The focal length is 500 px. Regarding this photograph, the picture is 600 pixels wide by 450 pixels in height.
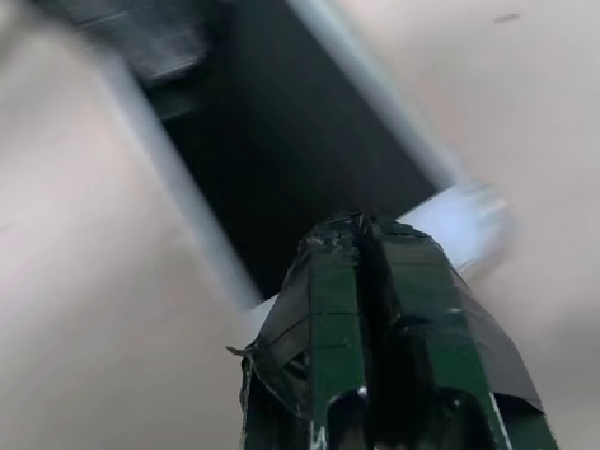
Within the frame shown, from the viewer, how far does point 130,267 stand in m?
0.11

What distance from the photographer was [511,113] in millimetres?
109

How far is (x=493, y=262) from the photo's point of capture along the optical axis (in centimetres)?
10.3

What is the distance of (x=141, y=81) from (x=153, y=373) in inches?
2.65

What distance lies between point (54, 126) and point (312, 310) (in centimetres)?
9.4

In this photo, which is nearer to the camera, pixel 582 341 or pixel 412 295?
pixel 412 295

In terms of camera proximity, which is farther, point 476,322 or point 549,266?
point 549,266

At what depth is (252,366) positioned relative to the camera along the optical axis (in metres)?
0.06

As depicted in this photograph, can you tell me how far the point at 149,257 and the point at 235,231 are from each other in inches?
0.81

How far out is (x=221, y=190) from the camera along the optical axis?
0.11 meters

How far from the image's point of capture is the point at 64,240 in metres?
0.12

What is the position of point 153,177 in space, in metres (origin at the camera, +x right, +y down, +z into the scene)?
(-0.034, -0.011, 0.116)

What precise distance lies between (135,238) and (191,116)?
0.102 feet

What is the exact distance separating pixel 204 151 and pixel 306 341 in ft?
0.22

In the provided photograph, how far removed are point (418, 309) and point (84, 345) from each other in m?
0.08

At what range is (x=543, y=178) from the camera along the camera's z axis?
105 millimetres

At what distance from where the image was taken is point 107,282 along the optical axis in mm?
113

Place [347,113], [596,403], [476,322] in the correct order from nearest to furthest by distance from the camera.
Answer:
[476,322], [596,403], [347,113]

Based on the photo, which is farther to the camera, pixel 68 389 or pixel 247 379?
pixel 68 389

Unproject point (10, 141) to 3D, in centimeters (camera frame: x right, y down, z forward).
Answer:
(-7.4, -2.1, 12.7)

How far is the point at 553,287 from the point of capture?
100mm

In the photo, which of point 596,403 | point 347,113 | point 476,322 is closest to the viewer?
point 476,322

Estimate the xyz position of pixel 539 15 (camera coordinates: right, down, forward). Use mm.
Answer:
(57, -50, 115)
